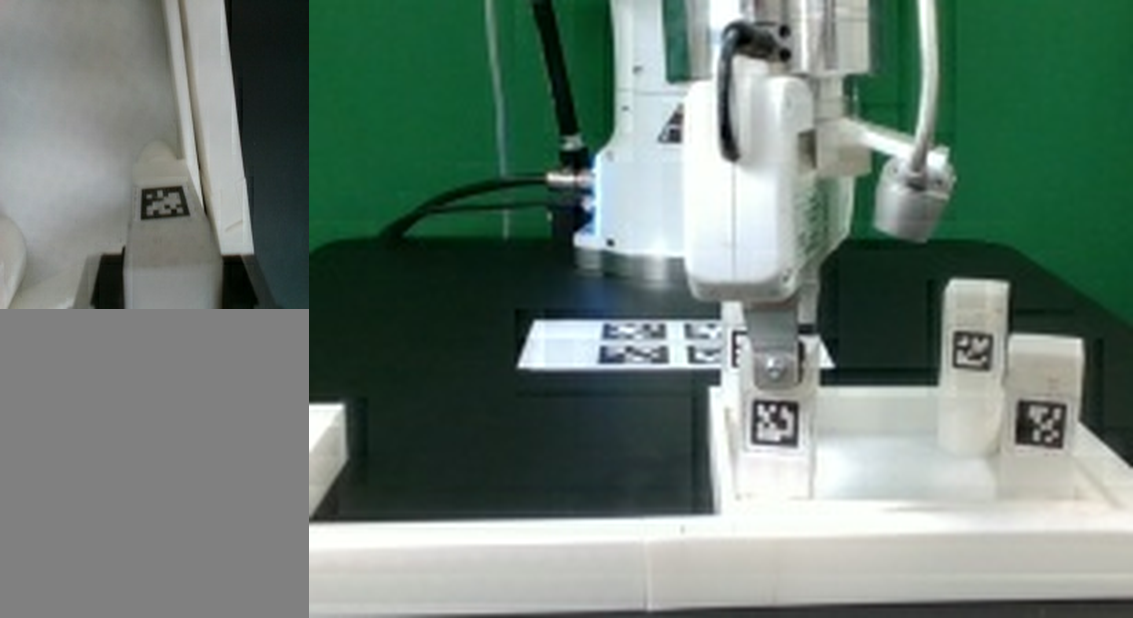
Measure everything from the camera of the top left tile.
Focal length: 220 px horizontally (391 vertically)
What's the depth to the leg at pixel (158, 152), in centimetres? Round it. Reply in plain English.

The estimated depth of the leg at pixel (158, 152) from the camera is 15 centimetres.

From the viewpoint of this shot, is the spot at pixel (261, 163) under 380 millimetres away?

Yes.

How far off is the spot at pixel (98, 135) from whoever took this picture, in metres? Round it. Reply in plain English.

The z-distance from the camera to the spot at pixel (98, 135) is 0.15 metres.

